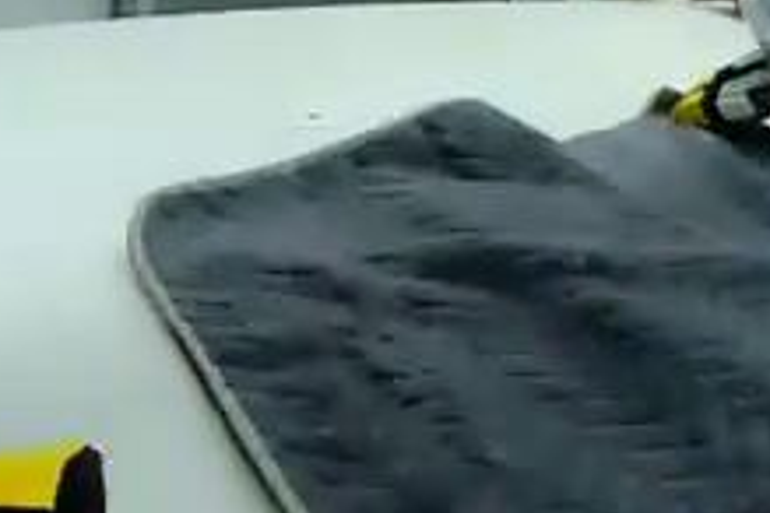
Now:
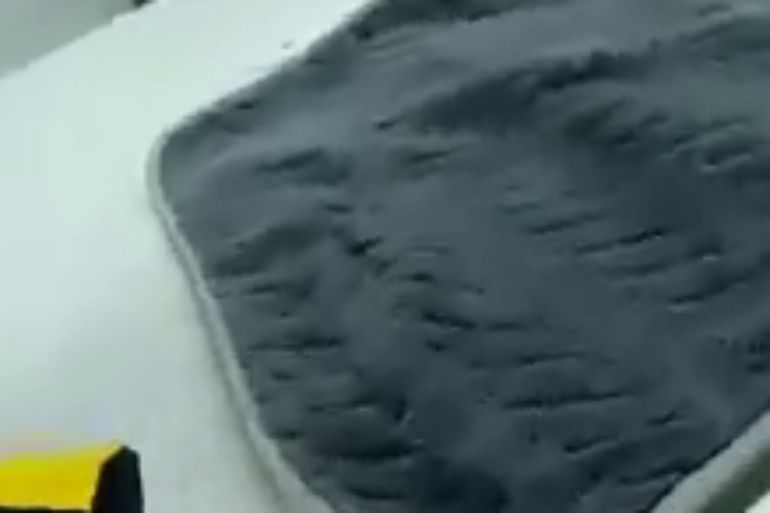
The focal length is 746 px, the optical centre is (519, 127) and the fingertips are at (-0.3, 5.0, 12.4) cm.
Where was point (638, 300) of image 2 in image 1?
[638, 471]
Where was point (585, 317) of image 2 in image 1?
[594, 477]
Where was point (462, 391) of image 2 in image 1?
out of view
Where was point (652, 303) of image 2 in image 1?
[649, 475]
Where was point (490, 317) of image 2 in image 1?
[511, 463]
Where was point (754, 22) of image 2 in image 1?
[730, 261]
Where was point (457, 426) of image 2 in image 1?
out of view
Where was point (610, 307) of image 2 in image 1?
[614, 472]
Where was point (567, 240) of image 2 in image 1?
[575, 409]
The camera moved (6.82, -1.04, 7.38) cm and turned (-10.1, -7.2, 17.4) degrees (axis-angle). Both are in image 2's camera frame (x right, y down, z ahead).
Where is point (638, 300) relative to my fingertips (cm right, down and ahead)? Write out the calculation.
Same point in image 1: (638, 471)
Lens distortion: too large to triangulate
Estimated depth ~ 18.8 cm
Right of the camera ~ 3.1 cm
Down from the camera ~ 4.5 cm
Offset = (right, down, depth) - fingertips = (3.1, 4.5, 18.8) - (-0.3, 5.0, 12.4) = (3.4, -0.5, 6.4) cm
Between the fingers? no
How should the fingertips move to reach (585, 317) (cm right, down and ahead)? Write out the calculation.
Same point in image 1: (594, 477)
Lens distortion: noticeable, but triangulation still works here
Without the rotation = (594, 477) rotated by (10.1, 7.2, -17.4) degrees = (761, 286)
Shift in x = 761 - 585 = 176 px
Pixels from centre = 761 - 519 = 242 px
Depth = (focal length * move right - pixels from centre * move ahead) / shift = (746 * 6.82 - 242 * 7.38) / 176 = (5087.72 - 1785.96) / 176 = 3301.76 / 176 = 18.8 cm
Right of the camera = (x - centre x) * depth / focal length = (585 - 519) * 18.8 / 746 = 1.7 cm
Down from the camera = (y - centre y) * depth / focal length = (317 - 127) * 18.8 / 746 = 4.8 cm
Offset = (right, down, depth) - fingertips = (1.7, 4.8, 18.8) - (-0.3, 5.0, 12.4) = (2.0, -0.2, 6.4) cm
Between the fingers? no
